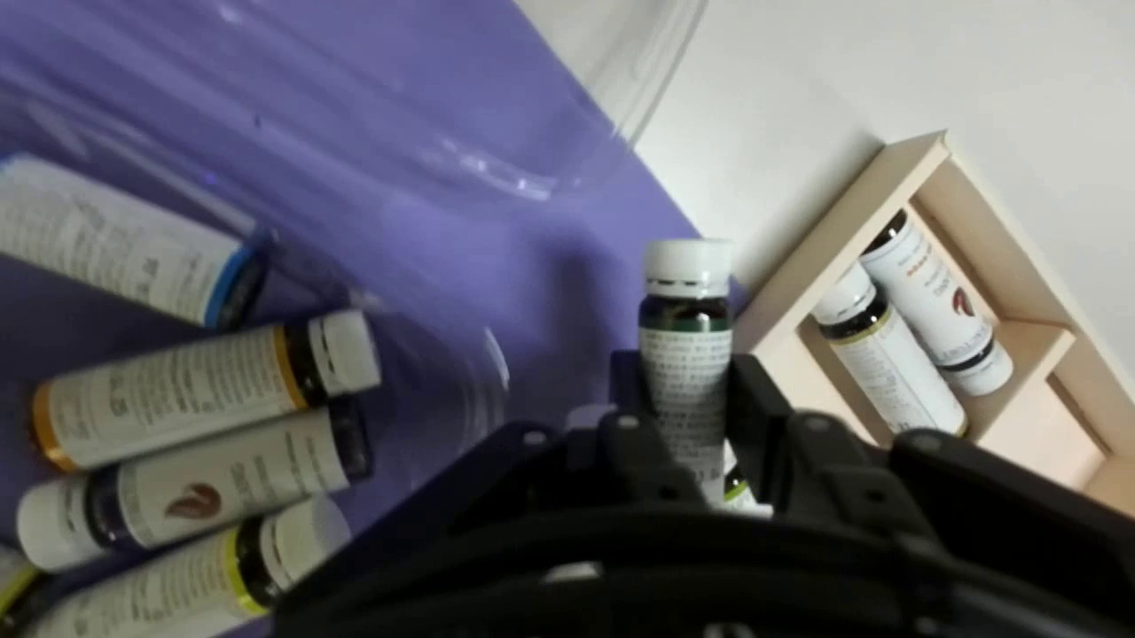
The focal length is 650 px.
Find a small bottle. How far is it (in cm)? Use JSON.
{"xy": [864, 330], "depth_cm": 21.3}
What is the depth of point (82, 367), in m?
0.171
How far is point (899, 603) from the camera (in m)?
0.075
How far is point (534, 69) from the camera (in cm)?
20.0
